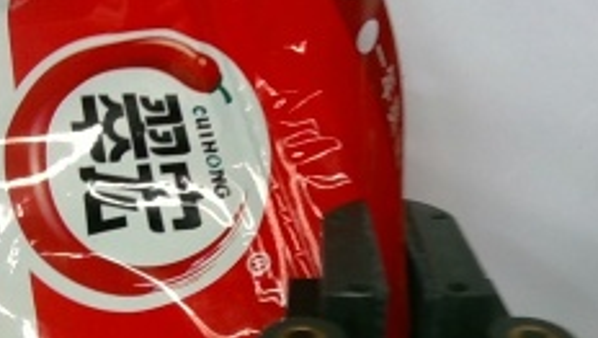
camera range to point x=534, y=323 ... 71 millimetres.
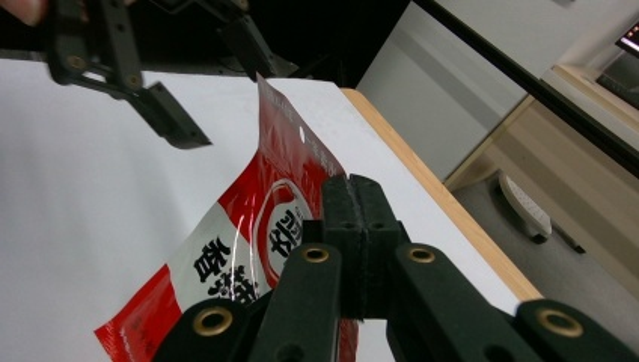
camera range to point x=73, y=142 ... 315 millimetres.
